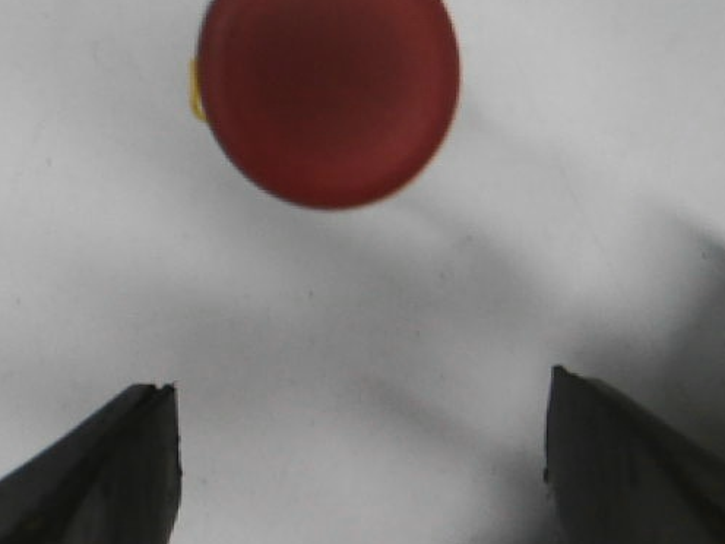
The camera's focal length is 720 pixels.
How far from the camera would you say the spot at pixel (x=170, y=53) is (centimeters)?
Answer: around 17.1 cm
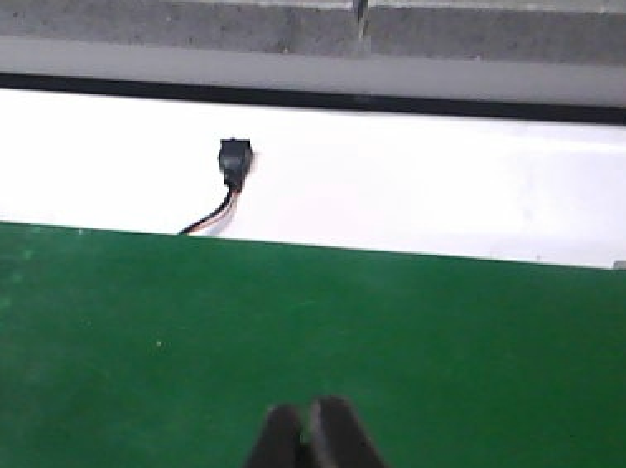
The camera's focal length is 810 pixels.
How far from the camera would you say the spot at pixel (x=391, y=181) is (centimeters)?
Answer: around 51.2 cm
